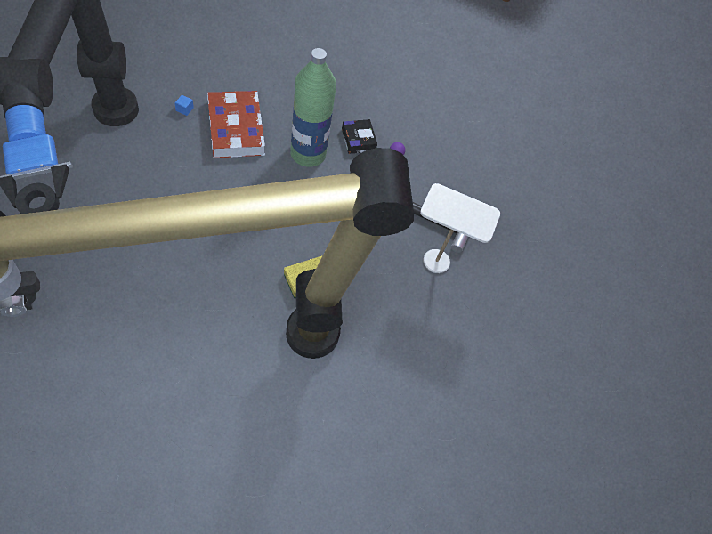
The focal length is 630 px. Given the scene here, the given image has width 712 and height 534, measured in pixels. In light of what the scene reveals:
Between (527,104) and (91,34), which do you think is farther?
(527,104)

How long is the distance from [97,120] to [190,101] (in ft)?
0.729

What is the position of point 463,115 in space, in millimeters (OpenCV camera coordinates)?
(285, -404, 1672)

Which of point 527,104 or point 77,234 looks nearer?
point 77,234

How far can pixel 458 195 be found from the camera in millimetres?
1277

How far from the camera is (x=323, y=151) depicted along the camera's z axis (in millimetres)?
1494

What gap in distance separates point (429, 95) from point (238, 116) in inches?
20.50

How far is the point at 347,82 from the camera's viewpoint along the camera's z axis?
1674 mm

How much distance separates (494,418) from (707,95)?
4.093 feet

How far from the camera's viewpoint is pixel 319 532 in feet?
3.675

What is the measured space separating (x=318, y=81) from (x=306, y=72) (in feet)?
0.099

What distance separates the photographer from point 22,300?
1.115 metres

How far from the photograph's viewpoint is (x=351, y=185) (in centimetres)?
85.5

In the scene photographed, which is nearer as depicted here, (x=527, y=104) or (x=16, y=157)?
(x=16, y=157)

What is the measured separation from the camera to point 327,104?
4.424ft

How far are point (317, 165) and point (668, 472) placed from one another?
1.012 metres

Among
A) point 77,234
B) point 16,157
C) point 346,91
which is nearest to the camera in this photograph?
point 77,234

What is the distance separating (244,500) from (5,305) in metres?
0.542

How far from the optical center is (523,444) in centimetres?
125.1

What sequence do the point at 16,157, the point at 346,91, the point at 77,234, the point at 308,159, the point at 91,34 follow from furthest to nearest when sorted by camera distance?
the point at 346,91
the point at 308,159
the point at 91,34
the point at 16,157
the point at 77,234

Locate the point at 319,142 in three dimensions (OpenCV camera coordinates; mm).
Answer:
(-83, -287, 1451)

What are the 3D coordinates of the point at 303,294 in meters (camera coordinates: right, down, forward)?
(-0.096, 0.049, 1.143)

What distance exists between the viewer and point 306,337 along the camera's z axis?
1.250 meters
